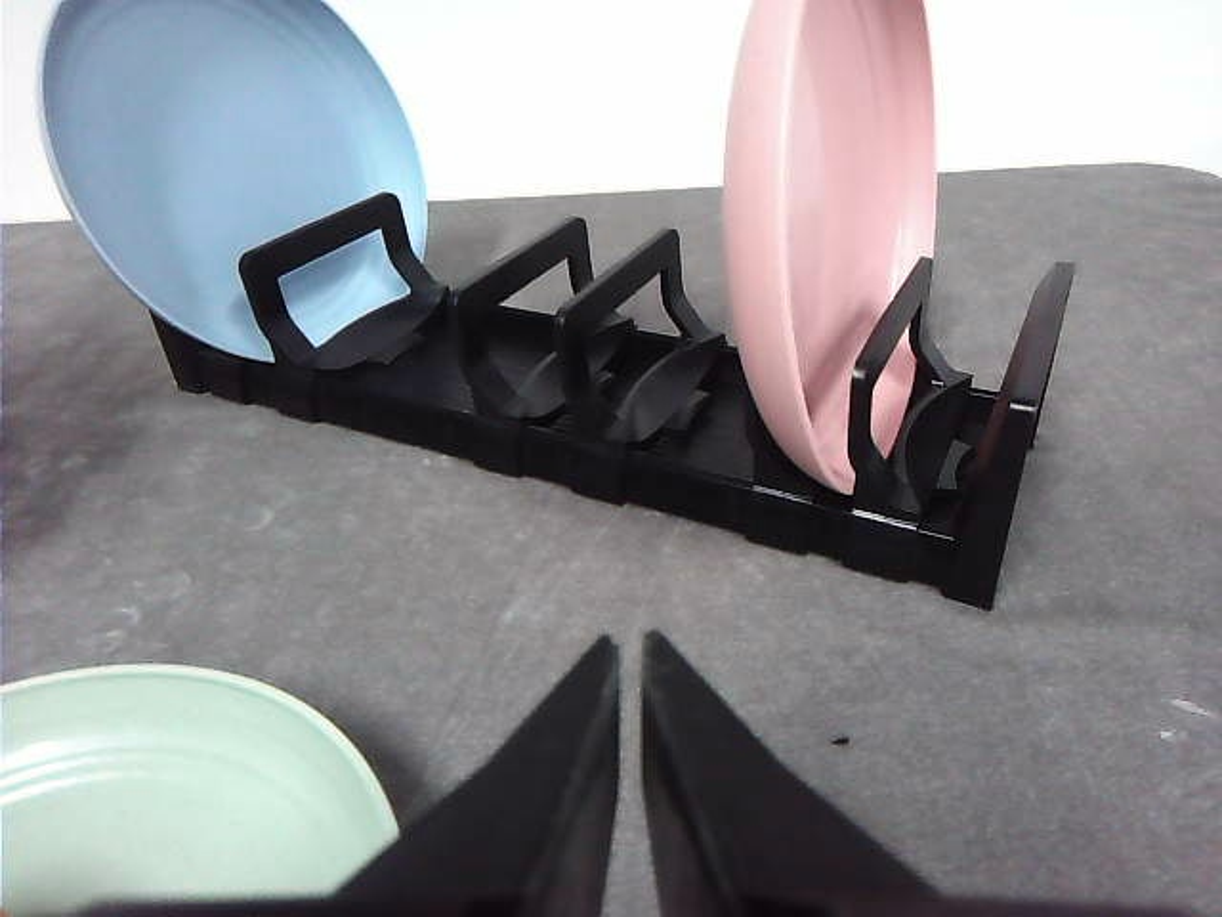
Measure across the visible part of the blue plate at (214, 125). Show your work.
True size ~ 18.7 cm
Edge pixels: (60, 180), (422, 180)
Size in pixels = 422 - 60 = 362 px
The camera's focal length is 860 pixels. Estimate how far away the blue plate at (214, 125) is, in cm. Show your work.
Depth = focal length * true size / size in pixels = 860 * 18.7 / 362 = 44.4 cm
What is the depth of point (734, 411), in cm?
39.0
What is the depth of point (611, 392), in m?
0.403
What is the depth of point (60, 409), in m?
0.435
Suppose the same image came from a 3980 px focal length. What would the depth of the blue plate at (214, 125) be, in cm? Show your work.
Depth = focal length * true size / size in pixels = 3980 * 18.7 / 362 = 205.6 cm
